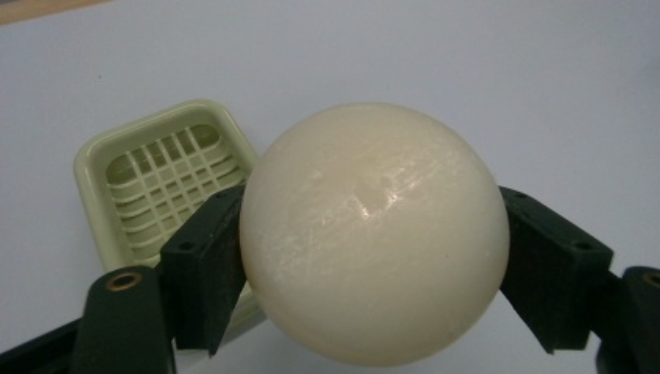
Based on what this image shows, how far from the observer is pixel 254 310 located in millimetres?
166

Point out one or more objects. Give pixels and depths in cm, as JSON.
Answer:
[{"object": "basket", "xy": [159, 183], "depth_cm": 19.0}, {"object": "cream ball", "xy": [374, 234], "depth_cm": 6.9}]

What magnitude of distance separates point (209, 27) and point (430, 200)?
0.278 metres

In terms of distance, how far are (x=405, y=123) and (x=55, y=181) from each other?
0.222m

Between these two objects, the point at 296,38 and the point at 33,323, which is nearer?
the point at 33,323

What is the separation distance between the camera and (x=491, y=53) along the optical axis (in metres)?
0.288

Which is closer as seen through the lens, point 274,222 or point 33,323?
point 274,222

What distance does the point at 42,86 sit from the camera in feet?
0.785

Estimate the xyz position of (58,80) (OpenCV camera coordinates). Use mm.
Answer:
(-197, -78, 243)

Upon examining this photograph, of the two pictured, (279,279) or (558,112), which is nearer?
(279,279)

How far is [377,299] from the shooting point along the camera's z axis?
6.7 cm

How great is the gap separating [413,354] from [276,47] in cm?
26.0

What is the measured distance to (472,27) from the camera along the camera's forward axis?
0.304m

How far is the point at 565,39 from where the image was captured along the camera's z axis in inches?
11.98

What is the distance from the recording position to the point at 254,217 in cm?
7.8

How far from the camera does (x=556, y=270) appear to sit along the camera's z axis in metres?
0.071

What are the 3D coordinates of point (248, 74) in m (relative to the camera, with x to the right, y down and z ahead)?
(-0.063, -0.086, 0.258)

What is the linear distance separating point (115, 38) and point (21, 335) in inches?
8.62
